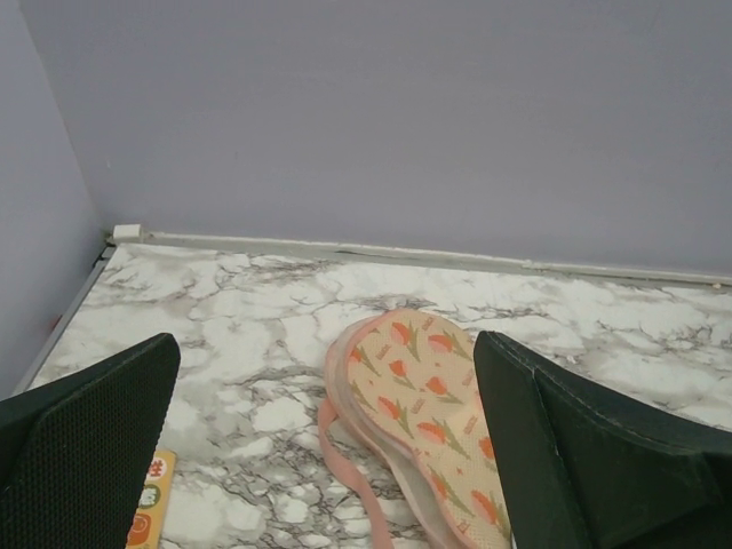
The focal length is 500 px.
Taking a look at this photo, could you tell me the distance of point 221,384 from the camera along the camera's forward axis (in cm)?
51.8

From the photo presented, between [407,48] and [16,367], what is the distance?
55.9 centimetres

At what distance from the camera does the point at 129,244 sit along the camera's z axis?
26.56 inches

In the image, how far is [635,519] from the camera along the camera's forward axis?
6.9 centimetres

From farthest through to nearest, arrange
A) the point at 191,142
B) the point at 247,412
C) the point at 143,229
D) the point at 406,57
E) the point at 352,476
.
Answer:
the point at 143,229 → the point at 191,142 → the point at 406,57 → the point at 247,412 → the point at 352,476

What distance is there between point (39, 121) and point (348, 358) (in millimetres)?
448

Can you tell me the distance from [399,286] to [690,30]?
1.368 ft

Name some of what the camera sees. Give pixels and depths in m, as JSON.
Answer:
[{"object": "orange packet", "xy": [152, 503], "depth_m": 0.414}, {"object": "tulip-patterned slipper", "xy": [434, 424], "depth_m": 0.468}]

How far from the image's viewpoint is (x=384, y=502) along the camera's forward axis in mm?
439

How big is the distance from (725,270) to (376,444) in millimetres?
606

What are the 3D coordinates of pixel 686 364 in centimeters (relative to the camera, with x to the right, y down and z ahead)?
(37.9, 10.6, 59.3)

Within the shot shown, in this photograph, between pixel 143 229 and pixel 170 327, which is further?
pixel 143 229

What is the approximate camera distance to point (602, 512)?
0.254 ft

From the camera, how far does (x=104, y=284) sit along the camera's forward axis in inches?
24.20

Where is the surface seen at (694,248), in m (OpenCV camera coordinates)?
(0.461, -0.036, 0.707)

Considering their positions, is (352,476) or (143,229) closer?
(352,476)

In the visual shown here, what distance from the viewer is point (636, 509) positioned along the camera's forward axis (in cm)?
6.9

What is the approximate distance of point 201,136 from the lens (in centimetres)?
61.7
